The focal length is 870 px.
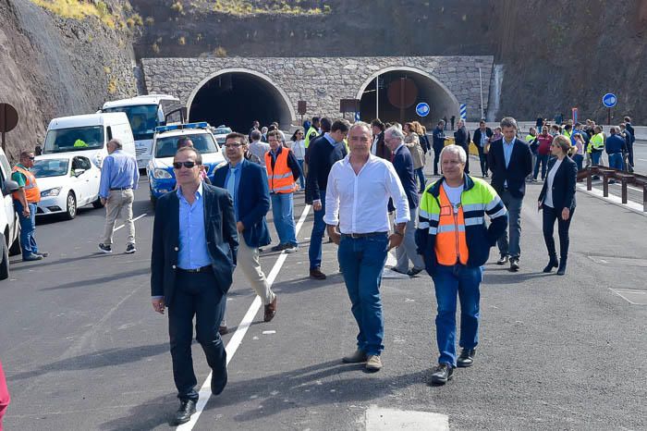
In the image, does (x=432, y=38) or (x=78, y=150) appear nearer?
(x=78, y=150)

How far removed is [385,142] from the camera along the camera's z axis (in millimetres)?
10203

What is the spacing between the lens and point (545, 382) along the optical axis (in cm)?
641

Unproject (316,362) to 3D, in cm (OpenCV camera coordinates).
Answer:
(-6, 118, 704)

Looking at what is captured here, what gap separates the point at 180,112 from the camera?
46.5 meters

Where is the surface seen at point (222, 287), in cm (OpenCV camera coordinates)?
(-68, 48, 586)

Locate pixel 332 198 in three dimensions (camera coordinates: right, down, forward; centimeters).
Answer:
(7, -14, 721)

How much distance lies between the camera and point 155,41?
2589 inches

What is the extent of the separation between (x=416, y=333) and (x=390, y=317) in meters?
0.66

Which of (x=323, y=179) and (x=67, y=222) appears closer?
(x=323, y=179)

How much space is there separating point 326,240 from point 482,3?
198 ft

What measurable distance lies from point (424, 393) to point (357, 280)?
44.2 inches

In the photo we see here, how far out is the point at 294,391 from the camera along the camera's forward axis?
6305 mm

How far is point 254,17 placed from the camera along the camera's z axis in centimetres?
6762

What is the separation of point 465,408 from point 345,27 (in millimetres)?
65627

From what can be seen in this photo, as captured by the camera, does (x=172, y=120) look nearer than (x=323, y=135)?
No

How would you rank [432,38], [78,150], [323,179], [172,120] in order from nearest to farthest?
[323,179], [78,150], [172,120], [432,38]

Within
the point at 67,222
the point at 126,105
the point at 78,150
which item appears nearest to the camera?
the point at 67,222

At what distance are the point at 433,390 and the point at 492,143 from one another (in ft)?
19.2

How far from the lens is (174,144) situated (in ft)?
73.3

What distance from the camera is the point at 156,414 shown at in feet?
19.5

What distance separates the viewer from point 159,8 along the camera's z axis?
67.6 m

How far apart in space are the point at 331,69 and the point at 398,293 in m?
53.6
